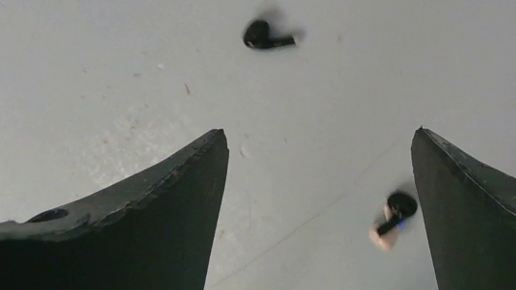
Along the gripper's pointing direction, how far is the fingertip plane from the dark seated earbud located at [259, 39]?
Options: 65 mm | 93 mm
93 mm
what's the side-to-side gap from the fingers to the dark seated earbud located at [259, 39]
Options: left: 35 mm | right: 35 mm
left: 35 mm
